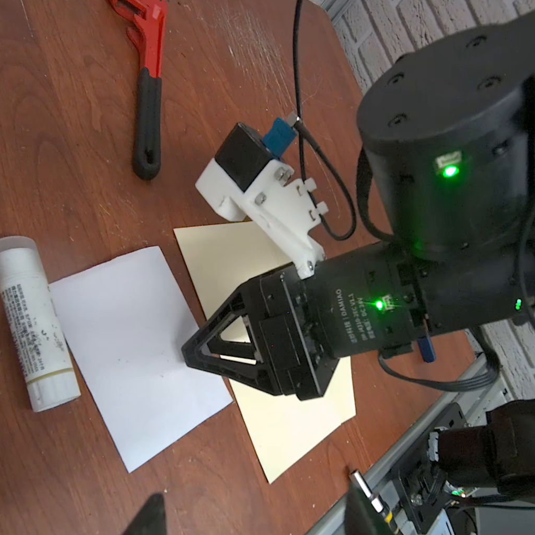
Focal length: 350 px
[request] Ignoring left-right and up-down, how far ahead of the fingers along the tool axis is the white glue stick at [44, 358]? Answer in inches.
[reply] 4.3 inches
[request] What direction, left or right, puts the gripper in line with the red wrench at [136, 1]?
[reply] left
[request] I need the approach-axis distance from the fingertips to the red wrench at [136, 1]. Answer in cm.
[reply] 38.0 centimeters
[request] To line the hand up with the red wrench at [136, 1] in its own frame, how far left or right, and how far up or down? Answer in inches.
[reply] 4.5 inches to the left and 7.2 inches up
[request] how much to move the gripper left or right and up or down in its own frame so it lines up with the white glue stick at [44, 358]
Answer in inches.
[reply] 4.7 inches to the left and 1.1 inches down
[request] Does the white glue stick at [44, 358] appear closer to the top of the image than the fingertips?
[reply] yes
